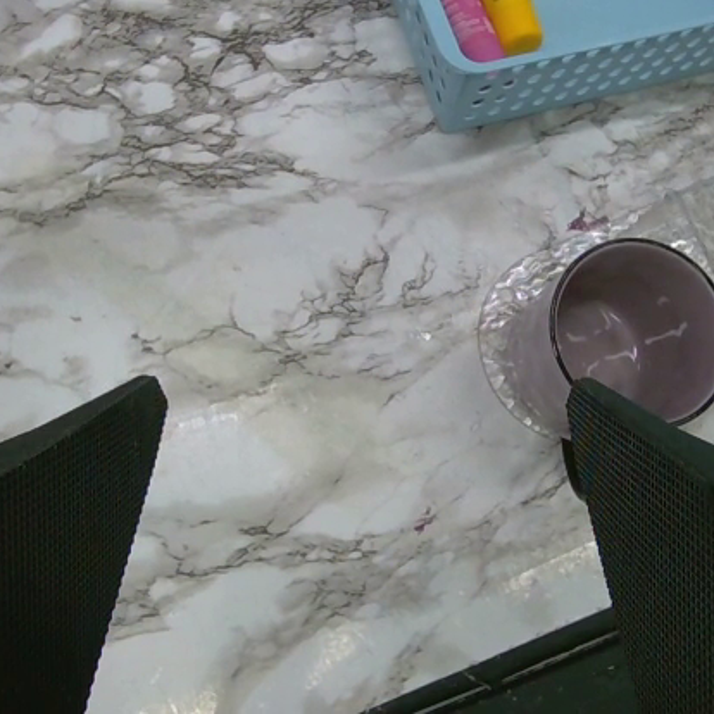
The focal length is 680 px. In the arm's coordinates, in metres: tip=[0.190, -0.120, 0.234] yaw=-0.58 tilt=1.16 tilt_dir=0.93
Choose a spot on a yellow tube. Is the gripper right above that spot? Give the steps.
Yellow tube: at (518, 23)
Spot straight below the gripper: (331, 457)
Gap right in the picture ≈ 0.107 m
Gap up in the picture ≈ 0.259 m
Picture right, in the arm's axes = (cos(yaw), sin(yaw)) = (cos(-0.58), sin(-0.58)) = (0.836, -0.548)
Picture up, in the arm's axes = (-sin(yaw), cos(yaw)) = (0.548, 0.836)
Move = gap right × picture right + gap up × picture up = 0.107 × (0.836, -0.548) + 0.259 × (0.548, 0.836) = (0.231, 0.158) m
New position = tip + move = (0.190, -0.120) + (0.231, 0.158) = (0.421, 0.038) m
Length of the move = √(0.231² + 0.158²) = 0.280 m
Lined up (within 0.02 m)? 0.280 ≥ 0.02, so no
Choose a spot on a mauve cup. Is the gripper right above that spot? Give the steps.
Mauve cup: at (633, 318)
Spot straight below the gripper: (331, 457)
Gap right in the picture ≈ 0.164 m
Gap up in the picture ≈ 0.075 m
Picture right, in the arm's axes = (cos(yaw), sin(yaw)) = (cos(-0.58), sin(-0.58)) = (0.836, -0.548)
Picture up, in the arm's axes = (-sin(yaw), cos(yaw)) = (0.548, 0.836)
Move = gap right × picture right + gap up × picture up = 0.164 × (0.836, -0.548) + 0.075 × (0.548, 0.836) = (0.178, -0.027) m
New position = tip + move = (0.190, -0.120) + (0.178, -0.027) = (0.368, -0.147) m
Length of the move = √(0.178² + (-0.027)²) = 0.180 m
Lined up (within 0.02 m)? 0.180 ≥ 0.02, so no
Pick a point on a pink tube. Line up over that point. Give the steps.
Pink tube: at (476, 33)
Spot straight below the gripper: (331, 457)
Gap right in the picture ≈ 0.080 m
Gap up in the picture ≈ 0.248 m
Picture right, in the arm's axes = (cos(yaw), sin(yaw)) = (cos(-0.58), sin(-0.58)) = (0.836, -0.548)
Picture up, in the arm's axes = (-sin(yaw), cos(yaw)) = (0.548, 0.836)
Move = gap right × picture right + gap up × picture up = 0.080 × (0.836, -0.548) + 0.248 × (0.548, 0.836) = (0.203, 0.163) m
New position = tip + move = (0.190, -0.120) + (0.203, 0.163) = (0.393, 0.043) m
Length of the move = √(0.203² + 0.163²) = 0.260 m
Lined up to begin with (within 0.02 m)? 0.260 ≥ 0.02, so no
